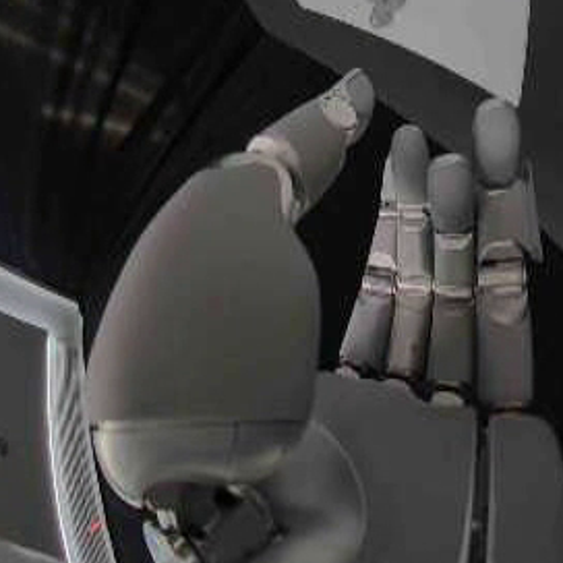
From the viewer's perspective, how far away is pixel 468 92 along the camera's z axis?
0.694ft

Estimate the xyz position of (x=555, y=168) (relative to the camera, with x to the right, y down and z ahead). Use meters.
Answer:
(0.249, -0.072, 0.167)

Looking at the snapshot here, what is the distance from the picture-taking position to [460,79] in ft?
0.684

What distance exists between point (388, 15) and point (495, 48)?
4.74 inches

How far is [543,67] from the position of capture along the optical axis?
11.5 cm

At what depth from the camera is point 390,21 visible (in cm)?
22.1

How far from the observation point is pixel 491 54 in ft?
0.472

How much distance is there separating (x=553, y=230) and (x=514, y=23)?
0.721 ft

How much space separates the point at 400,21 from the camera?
0.211m

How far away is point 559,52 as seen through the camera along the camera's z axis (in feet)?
0.312

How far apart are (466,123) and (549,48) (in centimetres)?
15.7

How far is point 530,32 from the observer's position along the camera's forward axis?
0.346 feet

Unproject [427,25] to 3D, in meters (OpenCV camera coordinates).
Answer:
(0.128, -0.182, 0.184)

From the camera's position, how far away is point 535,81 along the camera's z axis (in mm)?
130

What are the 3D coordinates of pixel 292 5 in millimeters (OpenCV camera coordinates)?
(7, -410, 420)
